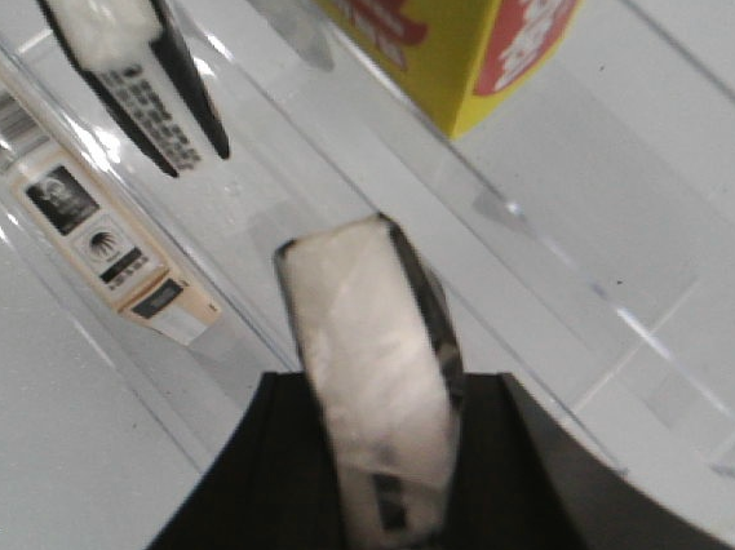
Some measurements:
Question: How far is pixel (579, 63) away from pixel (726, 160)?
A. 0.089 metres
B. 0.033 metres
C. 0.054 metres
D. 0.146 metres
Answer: A

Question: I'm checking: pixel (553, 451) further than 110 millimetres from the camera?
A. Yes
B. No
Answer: B

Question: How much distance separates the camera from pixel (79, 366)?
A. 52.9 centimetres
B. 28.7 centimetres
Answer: B

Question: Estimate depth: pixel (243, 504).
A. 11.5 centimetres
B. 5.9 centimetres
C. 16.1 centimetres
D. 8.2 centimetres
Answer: D

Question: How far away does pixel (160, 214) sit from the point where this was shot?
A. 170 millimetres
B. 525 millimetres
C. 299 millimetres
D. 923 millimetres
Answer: C

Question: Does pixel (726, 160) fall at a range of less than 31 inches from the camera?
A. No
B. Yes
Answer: B

